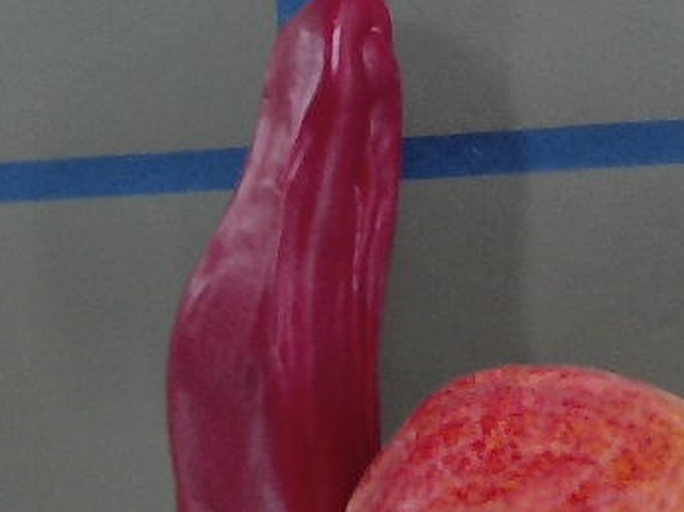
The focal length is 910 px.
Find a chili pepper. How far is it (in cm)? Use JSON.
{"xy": [288, 314], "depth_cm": 17.8}
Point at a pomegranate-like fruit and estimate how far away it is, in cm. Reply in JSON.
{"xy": [560, 493], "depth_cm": 13.5}
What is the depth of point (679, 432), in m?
0.149
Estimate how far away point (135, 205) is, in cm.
21.9
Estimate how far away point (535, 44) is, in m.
0.209
